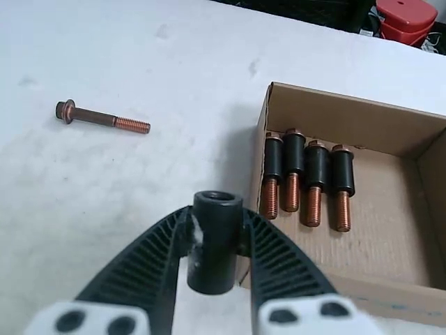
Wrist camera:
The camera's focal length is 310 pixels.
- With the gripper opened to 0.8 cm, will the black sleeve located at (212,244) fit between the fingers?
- No
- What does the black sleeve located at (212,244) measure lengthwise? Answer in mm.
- 42 mm
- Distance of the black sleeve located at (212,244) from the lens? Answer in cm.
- 12.3 cm
